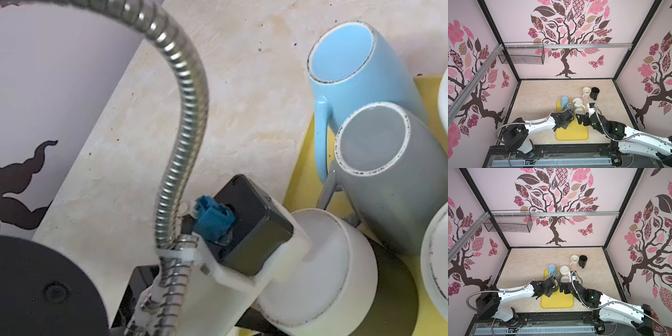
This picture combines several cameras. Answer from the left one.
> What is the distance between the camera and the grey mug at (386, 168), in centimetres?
22 centimetres
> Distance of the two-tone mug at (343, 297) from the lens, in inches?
8 inches
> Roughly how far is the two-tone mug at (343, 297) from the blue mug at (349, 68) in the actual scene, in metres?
0.16 metres
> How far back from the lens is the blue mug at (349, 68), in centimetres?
28 centimetres
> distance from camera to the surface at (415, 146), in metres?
0.22 metres
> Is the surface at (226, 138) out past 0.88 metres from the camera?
nope
